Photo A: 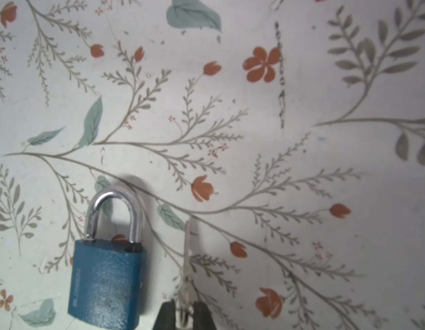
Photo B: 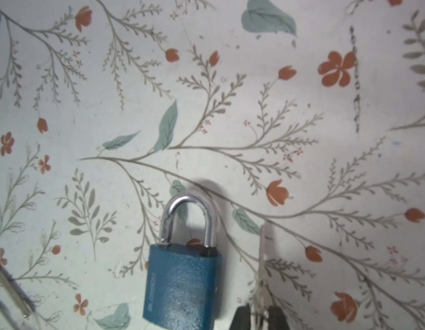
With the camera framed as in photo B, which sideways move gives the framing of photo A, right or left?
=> right
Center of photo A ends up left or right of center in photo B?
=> right
